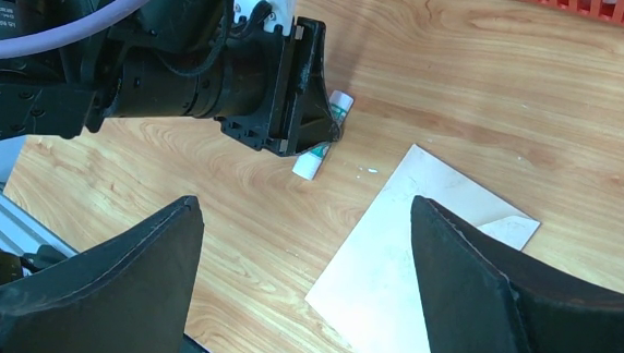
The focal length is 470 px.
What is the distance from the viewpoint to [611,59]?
330 mm

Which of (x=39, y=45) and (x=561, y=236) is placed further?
(x=561, y=236)

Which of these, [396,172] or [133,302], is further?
[396,172]

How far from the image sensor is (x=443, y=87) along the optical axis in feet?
1.260

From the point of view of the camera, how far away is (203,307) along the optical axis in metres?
0.454

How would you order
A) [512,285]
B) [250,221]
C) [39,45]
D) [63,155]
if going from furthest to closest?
1. [63,155]
2. [250,221]
3. [39,45]
4. [512,285]

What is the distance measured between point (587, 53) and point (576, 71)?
0.015 meters

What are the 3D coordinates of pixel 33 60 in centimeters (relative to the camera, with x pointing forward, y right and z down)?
(21.0, -12.8, -5.4)

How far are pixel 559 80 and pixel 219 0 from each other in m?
0.257

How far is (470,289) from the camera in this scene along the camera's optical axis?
9.3cm

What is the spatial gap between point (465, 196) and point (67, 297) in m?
0.325

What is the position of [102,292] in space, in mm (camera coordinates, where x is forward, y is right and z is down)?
(78, -35, 19)

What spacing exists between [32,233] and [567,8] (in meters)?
0.641

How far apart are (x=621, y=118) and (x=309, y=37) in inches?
8.72

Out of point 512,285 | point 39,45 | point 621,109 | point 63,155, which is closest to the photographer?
point 512,285

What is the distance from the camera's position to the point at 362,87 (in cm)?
42.0

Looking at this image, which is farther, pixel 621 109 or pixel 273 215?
pixel 273 215

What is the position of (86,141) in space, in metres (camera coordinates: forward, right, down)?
(0.594, -0.290, -0.046)

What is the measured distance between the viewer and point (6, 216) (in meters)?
0.640

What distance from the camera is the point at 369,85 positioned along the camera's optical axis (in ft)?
1.367

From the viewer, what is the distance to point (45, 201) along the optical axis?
0.608 metres

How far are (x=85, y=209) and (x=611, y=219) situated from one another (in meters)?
0.537

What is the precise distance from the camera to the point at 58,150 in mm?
618
